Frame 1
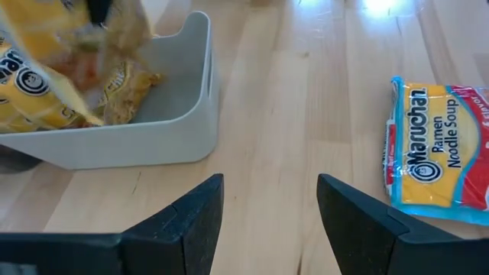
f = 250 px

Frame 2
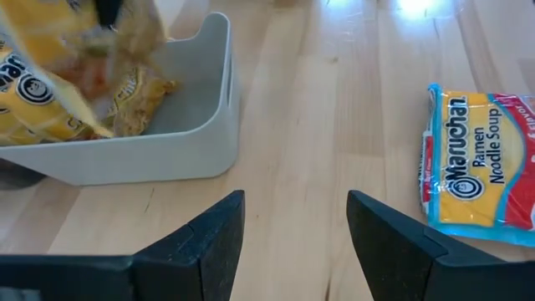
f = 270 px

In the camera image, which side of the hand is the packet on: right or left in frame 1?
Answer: right
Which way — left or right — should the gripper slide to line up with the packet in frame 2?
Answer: right
